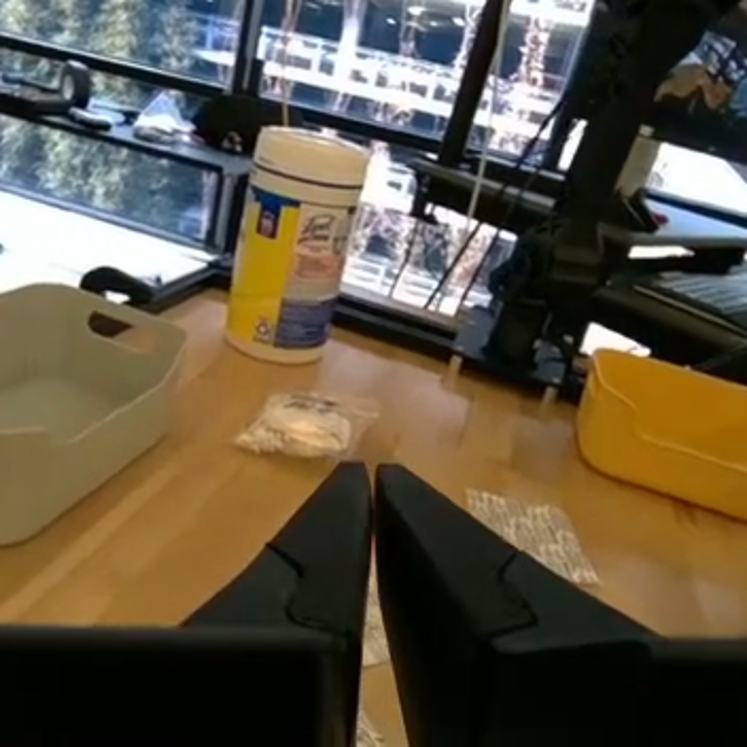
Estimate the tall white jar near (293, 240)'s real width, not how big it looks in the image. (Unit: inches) 4.0 in
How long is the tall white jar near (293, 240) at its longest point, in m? 0.214 m
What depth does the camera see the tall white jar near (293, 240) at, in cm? 62.4 cm
